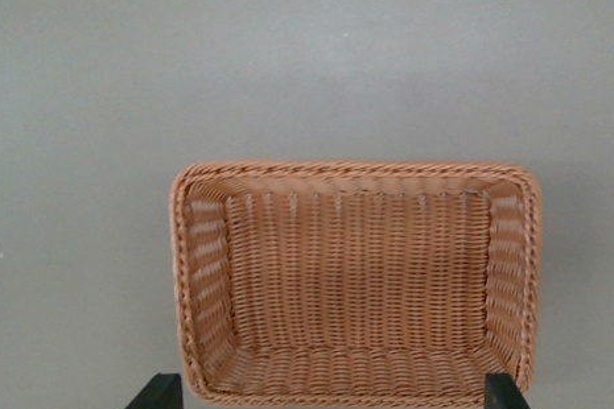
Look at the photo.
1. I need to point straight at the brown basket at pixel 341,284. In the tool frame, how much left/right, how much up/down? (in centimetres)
1.8 to the left, 6.8 down
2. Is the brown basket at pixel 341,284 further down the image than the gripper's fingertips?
no
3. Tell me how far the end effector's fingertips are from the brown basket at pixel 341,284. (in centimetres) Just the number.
37.7
